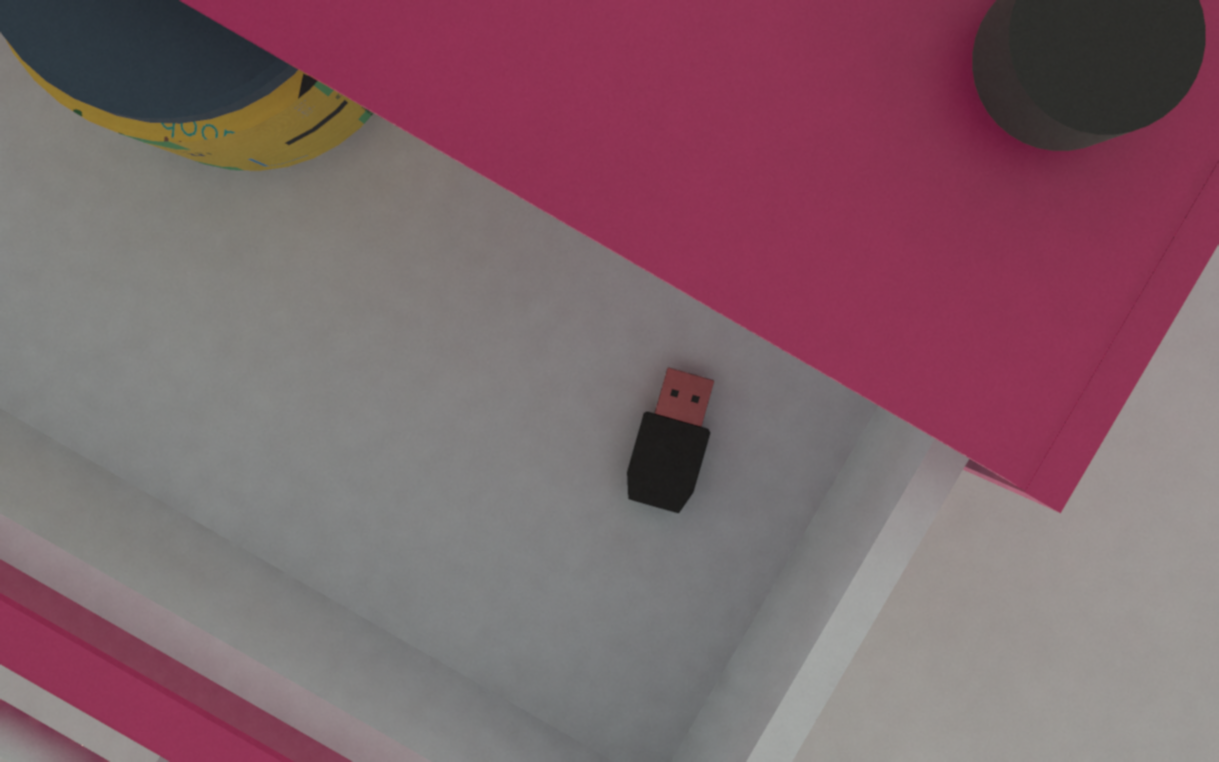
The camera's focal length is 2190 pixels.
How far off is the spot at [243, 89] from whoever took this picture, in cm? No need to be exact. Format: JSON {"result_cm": 43}
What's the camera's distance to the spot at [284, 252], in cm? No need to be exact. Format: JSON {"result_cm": 54}
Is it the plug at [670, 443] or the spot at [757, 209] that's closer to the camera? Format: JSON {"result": "spot at [757, 209]"}
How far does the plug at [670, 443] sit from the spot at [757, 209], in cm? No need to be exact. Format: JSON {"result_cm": 14}
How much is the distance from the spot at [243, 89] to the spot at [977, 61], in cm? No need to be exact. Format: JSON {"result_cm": 14}
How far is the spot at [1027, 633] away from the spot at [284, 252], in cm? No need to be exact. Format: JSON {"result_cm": 53}
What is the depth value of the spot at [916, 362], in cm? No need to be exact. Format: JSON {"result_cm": 41}
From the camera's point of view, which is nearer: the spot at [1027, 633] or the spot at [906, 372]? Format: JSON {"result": "spot at [906, 372]"}
